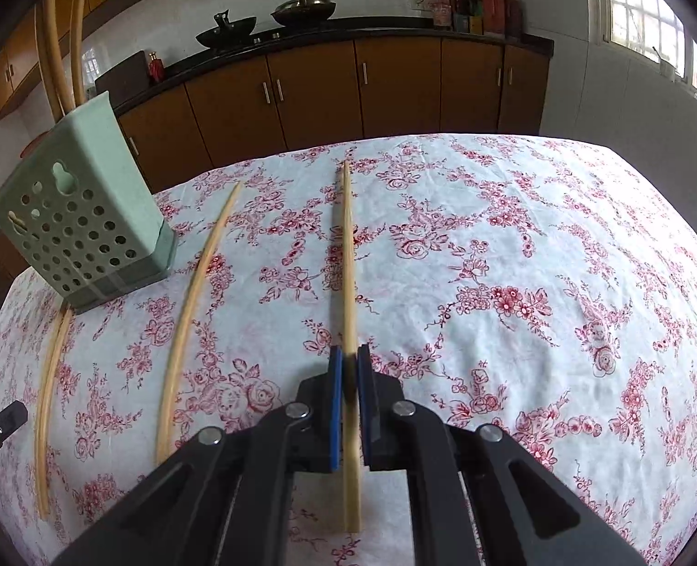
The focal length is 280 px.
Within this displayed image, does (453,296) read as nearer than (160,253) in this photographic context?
Yes

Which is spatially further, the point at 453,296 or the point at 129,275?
the point at 129,275

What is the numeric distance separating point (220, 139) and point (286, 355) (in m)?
1.29

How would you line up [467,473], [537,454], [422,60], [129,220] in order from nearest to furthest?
1. [467,473]
2. [537,454]
3. [129,220]
4. [422,60]

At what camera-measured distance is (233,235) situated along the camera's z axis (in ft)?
0.65

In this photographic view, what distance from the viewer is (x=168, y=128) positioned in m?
0.94

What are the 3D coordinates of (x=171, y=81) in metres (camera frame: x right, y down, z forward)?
(-0.747, -0.857, 0.784)

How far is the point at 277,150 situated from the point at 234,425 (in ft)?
4.31

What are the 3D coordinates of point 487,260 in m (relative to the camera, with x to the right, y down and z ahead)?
(0.086, -0.014, 0.160)

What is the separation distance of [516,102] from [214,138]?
1576 millimetres

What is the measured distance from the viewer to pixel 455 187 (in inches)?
8.31

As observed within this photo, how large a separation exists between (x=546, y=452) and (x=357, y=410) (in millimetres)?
91

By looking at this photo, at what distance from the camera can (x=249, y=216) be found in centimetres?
21.0

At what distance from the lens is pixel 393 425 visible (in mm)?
70

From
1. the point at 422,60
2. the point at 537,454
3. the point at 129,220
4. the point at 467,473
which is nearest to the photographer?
the point at 467,473

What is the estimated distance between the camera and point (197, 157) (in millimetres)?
1099

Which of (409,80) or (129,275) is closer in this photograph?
(129,275)

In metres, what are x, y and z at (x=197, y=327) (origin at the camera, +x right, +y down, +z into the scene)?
(-0.088, 0.026, 0.148)

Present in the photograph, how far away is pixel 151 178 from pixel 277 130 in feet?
2.26

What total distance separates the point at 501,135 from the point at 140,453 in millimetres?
461

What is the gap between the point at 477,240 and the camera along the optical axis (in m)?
0.17

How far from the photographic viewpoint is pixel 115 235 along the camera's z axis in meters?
0.14

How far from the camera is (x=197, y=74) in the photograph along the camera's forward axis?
0.81 meters
